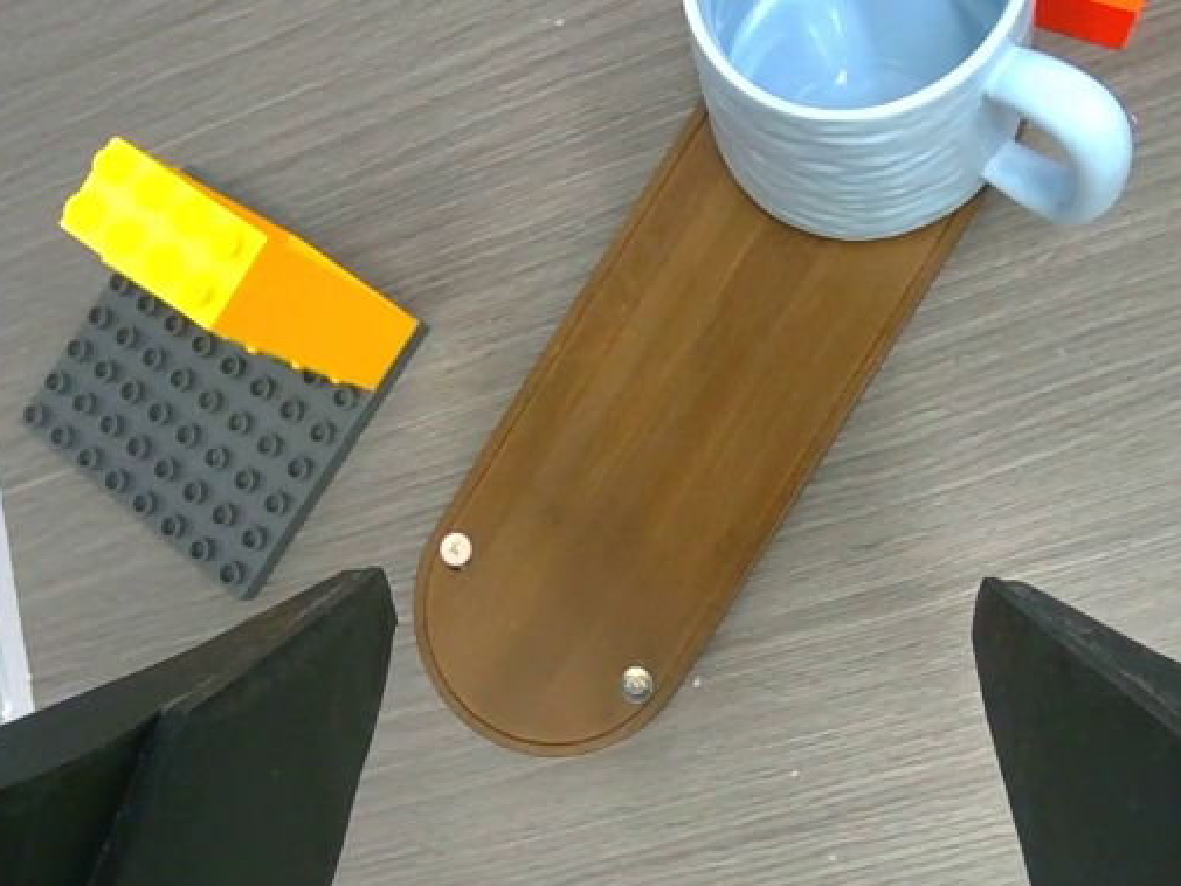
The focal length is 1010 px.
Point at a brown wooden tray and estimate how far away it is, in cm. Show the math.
Position in the image: (735, 321)
Opposite edges: (543, 353), (789, 506)
Span in pixels = √((789 - 543)² + (506 - 353)²) = 290 px
Actual span ≈ 10.0 cm
Distance from the camera = focal length · actual span / span in pixels = 1010 · 10.0 / 290 = 34.8 cm
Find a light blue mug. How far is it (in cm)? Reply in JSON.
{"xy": [859, 5], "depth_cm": 33.1}
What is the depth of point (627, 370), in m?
0.34
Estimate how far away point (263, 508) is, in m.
0.38
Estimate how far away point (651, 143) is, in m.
0.38
